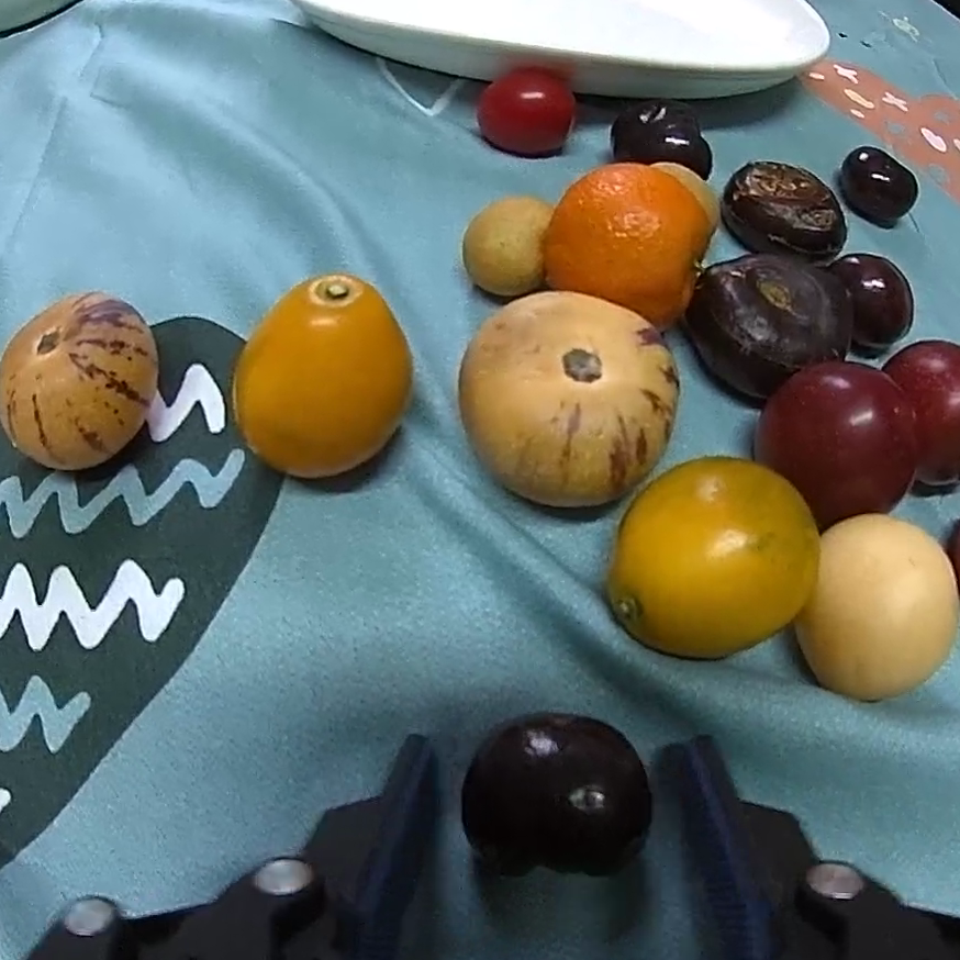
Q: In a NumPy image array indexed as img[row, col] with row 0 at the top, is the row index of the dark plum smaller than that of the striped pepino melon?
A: no
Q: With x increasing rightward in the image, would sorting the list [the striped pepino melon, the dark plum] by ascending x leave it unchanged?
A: yes
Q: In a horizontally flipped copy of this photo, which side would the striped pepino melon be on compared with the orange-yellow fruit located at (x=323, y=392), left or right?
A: right
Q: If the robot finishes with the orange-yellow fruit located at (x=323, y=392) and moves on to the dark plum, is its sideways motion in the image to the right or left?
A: right
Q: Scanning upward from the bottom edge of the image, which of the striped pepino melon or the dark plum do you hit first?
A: the dark plum
